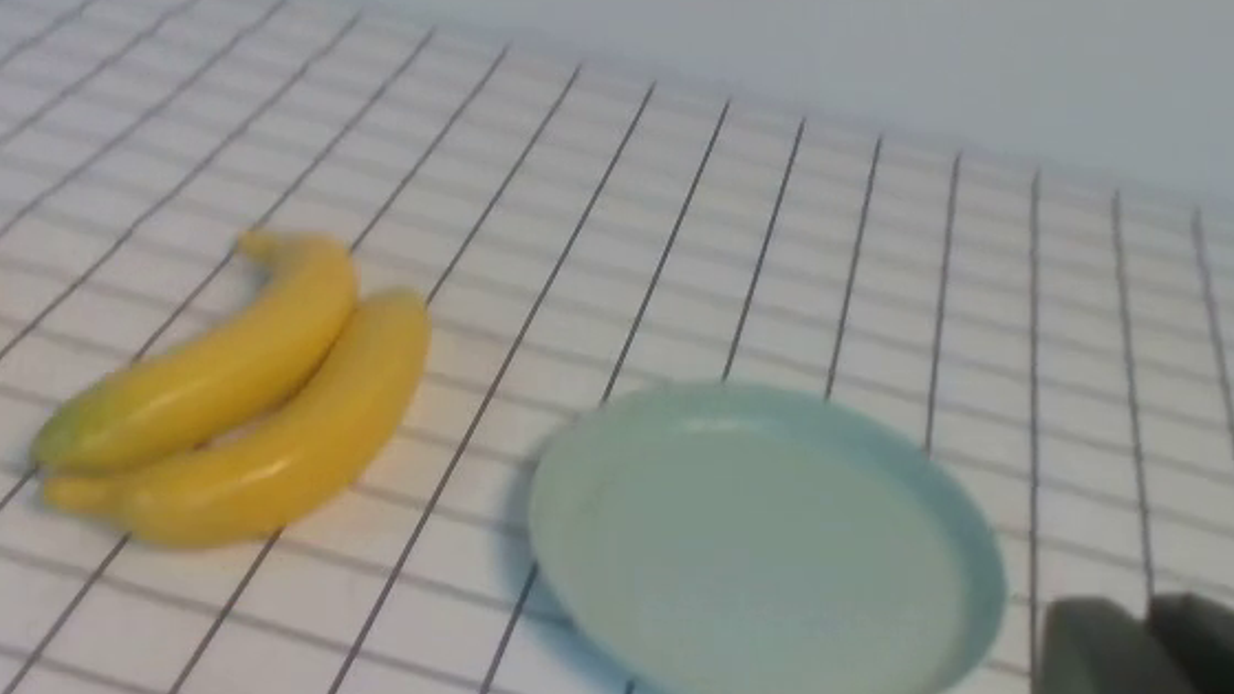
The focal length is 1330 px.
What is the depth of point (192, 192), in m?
0.69
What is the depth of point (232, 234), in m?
0.67
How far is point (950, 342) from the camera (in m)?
0.68
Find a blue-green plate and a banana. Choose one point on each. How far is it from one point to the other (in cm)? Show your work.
Blue-green plate: pixel (754, 545), depth ≈ 54.5 cm
Banana: pixel (181, 397), depth ≈ 51.4 cm
Difference across the image ≈ 23.0 cm
Depth difference = 54.5 − 51.4 = 3.1 cm
Distance = √(difference across the image² + depth difference²) = √(23.0² + 3.1²) = 23.2 cm
